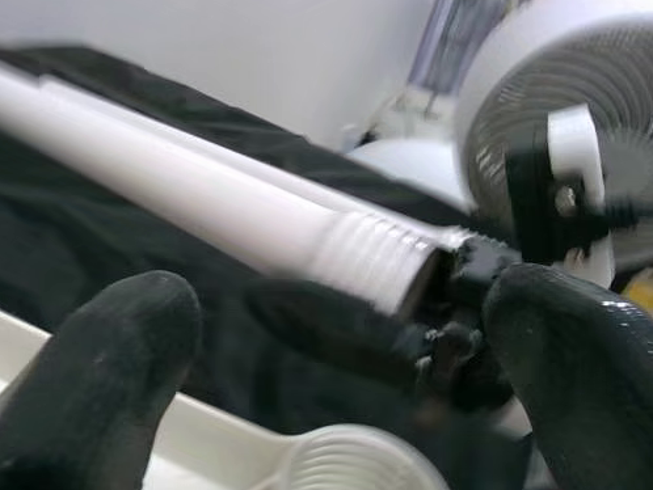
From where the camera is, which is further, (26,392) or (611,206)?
(611,206)

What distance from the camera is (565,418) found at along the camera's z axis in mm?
77

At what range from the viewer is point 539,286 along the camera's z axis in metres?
0.086

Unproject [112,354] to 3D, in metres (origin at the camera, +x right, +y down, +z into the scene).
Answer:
(-0.026, 0.013, 0.064)

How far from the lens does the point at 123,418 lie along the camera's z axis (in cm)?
6.6

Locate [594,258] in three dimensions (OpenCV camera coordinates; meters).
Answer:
(0.084, 0.004, 0.172)

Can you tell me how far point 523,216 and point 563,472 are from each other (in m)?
0.109

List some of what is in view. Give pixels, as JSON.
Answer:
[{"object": "white fan", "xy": [599, 114]}]

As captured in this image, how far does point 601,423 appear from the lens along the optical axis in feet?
0.230

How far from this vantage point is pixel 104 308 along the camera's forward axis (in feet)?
0.243

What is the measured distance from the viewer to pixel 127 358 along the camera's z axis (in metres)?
0.068

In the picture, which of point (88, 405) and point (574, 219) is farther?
point (574, 219)

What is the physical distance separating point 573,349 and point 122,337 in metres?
0.061

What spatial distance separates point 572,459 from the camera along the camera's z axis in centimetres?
7.5

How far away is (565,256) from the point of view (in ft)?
0.568

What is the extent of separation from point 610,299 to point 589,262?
10.7cm

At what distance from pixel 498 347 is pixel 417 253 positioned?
0.251ft
